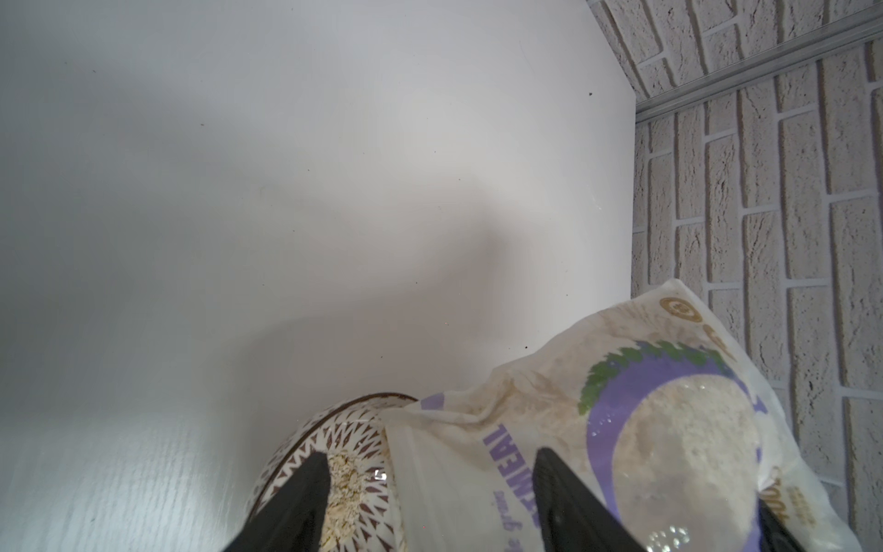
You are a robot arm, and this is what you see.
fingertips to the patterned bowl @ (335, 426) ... 2.7 inches
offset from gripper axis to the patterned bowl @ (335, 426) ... left: 1.8 inches / down: 1.3 inches
